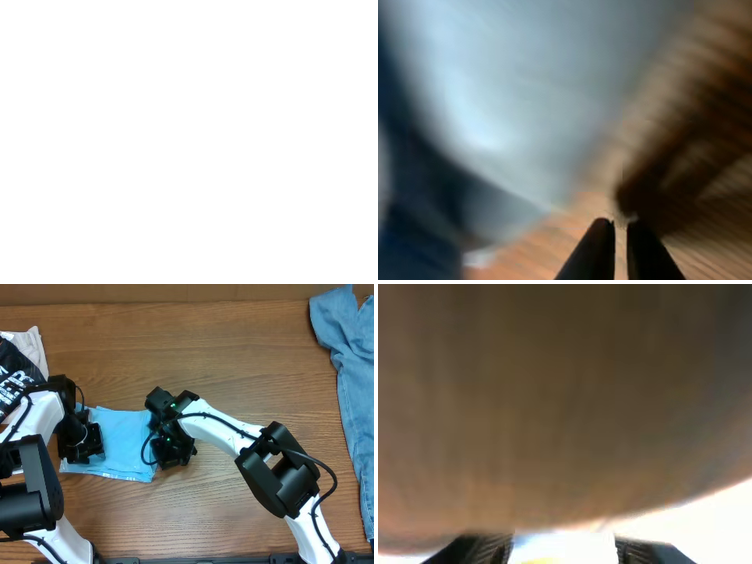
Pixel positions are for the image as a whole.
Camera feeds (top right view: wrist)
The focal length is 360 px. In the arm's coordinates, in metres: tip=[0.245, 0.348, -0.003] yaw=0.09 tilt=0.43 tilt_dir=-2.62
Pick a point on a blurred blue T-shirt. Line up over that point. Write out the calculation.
Blurred blue T-shirt: at (512, 39)
Spot straight below the gripper: (624, 226)
Offset right in the image ≈ -0.028 m
Offset up in the image ≈ 0.049 m
Image right, in the arm's axes = (cos(yaw), sin(yaw)) = (cos(0.09), sin(0.09)) = (0.996, 0.090)
Image up, in the arm's axes = (-sin(yaw), cos(yaw)) = (-0.090, 0.996)
Move = offset right · image right + offset up · image up = -0.028 · (0.996, 0.090) + 0.049 · (-0.090, 0.996) = (-0.032, 0.046) m
Goal = tip + move = (0.245, 0.348) + (-0.032, 0.046) = (0.213, 0.394) m
Length of the move = √((-0.032)² + 0.046²) = 0.056 m
Lined up already (within 0.02 m)? 0.056 ≥ 0.02, so no
